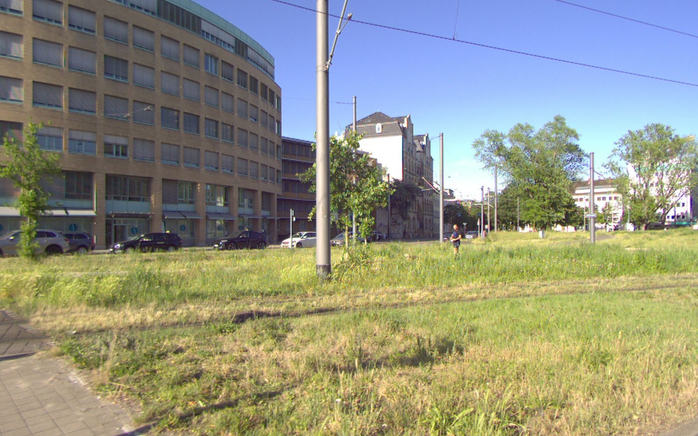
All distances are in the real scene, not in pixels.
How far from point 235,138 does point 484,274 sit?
45638 mm

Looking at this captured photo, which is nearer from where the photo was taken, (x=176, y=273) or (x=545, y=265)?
(x=176, y=273)

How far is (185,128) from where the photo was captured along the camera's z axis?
152 feet

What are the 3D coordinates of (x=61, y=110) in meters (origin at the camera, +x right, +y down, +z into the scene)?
(-24.91, -8.98, 37.11)

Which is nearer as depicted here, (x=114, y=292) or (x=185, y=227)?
(x=114, y=292)

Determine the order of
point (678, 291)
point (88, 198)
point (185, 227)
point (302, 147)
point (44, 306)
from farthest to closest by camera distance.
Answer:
1. point (302, 147)
2. point (185, 227)
3. point (88, 198)
4. point (678, 291)
5. point (44, 306)

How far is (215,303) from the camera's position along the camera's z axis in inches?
309

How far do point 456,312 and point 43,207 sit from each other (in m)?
17.5

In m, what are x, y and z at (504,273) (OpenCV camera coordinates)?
(4.50, 1.56, 13.23)

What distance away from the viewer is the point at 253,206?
57.8 m

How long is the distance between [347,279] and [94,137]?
122 ft

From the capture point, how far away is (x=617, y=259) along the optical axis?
1585 centimetres

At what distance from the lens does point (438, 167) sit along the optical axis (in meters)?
46.2

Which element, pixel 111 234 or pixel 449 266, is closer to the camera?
pixel 449 266

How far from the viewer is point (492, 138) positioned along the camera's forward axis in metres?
79.6

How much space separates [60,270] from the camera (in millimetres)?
10419

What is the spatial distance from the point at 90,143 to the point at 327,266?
39639 mm

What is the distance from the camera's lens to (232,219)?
173 ft

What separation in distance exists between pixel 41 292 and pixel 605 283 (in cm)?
1275

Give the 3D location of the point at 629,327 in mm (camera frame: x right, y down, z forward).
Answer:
(3505, 1330, 5796)

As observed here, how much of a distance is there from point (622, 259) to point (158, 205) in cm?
3976

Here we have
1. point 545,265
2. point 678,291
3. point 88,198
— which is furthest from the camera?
point 88,198

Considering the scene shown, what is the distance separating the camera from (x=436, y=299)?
27.0 feet
